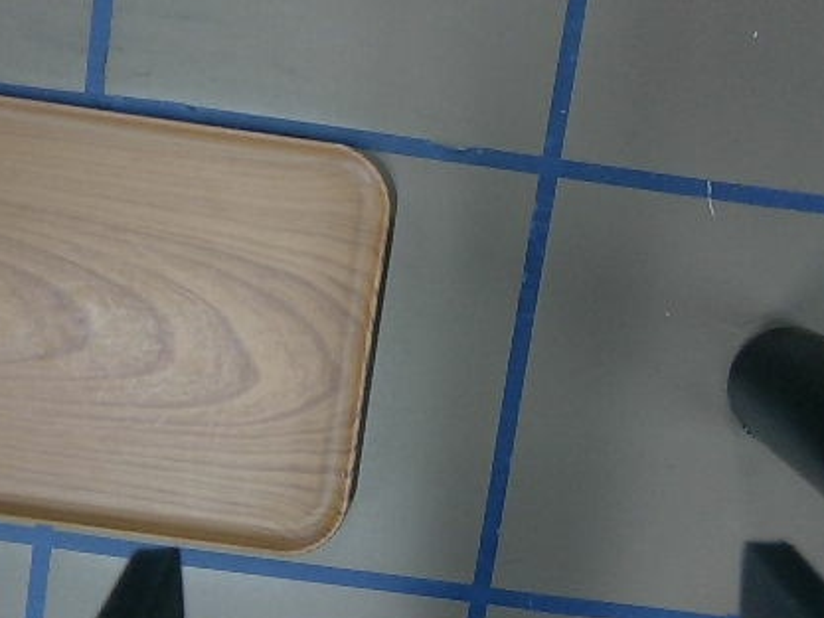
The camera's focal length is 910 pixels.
Is the gripper to the left of the tray near (60,314) in the image?
Answer: no
What is the remaining forward travel for the fingers to reach the tray near (60,314)? Reply in plain English.
Answer: About 329mm.
